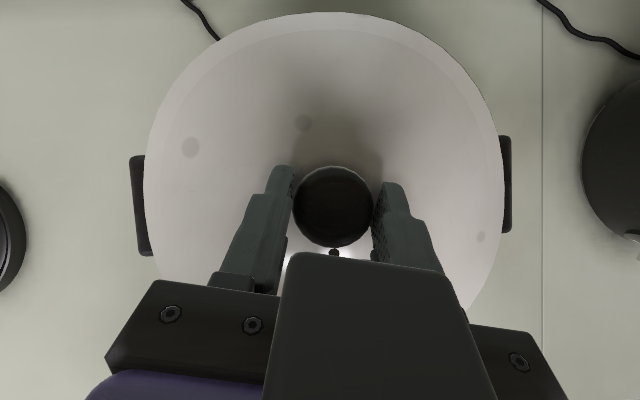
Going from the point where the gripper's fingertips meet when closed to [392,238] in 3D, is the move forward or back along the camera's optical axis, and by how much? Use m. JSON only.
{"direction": "back", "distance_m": 0.043}

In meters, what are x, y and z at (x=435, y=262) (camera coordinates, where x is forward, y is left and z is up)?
(0.106, -0.041, -0.022)

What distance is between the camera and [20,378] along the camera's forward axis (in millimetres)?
397

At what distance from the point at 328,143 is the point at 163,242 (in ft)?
0.41

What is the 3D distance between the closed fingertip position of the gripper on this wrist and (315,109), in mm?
54

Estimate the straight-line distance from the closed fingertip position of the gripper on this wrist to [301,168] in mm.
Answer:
28

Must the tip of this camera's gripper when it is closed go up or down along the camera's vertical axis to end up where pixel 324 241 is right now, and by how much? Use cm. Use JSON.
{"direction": "down", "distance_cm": 2.3}

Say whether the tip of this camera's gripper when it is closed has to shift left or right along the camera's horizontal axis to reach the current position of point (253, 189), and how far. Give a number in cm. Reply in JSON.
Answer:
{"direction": "left", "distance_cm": 4.6}

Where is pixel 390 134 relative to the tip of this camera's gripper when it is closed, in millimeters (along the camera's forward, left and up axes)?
(18, -34, 37)

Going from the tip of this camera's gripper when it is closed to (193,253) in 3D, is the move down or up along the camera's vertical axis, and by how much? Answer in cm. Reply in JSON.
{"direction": "down", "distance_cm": 3.6}

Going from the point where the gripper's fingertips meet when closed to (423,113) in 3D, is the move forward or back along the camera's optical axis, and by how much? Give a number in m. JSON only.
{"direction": "forward", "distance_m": 0.024}

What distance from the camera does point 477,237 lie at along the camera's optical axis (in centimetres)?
19.8

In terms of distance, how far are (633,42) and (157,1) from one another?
24.09 inches

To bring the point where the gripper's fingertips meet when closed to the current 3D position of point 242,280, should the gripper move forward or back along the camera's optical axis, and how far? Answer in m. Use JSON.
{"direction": "back", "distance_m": 0.073}

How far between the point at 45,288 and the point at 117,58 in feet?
1.02

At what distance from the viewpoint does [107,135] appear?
377mm

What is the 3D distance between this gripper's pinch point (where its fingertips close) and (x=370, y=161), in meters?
0.03

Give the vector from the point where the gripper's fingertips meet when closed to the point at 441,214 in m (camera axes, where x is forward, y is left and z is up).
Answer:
(0.028, -0.068, -0.011)

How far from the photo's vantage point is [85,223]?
1.260 feet

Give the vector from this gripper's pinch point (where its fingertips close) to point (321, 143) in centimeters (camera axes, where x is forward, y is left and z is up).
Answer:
(1.5, 0.7, 3.1)
